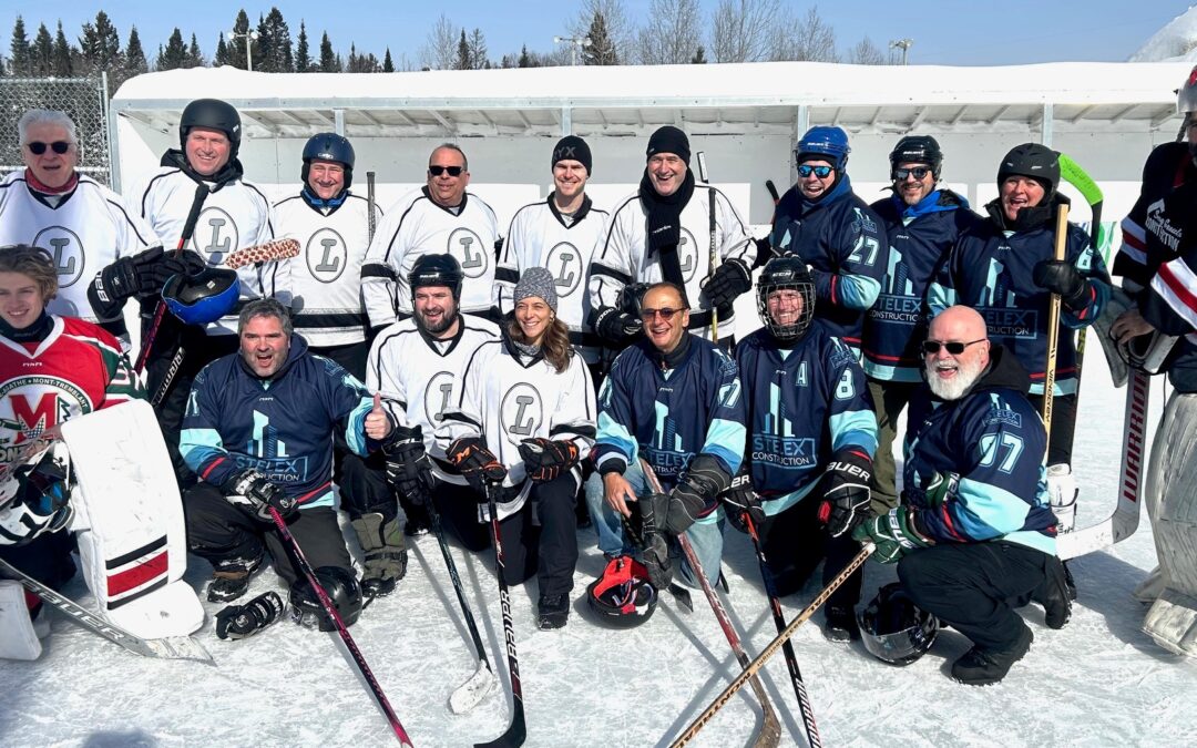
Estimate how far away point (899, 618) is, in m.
2.684
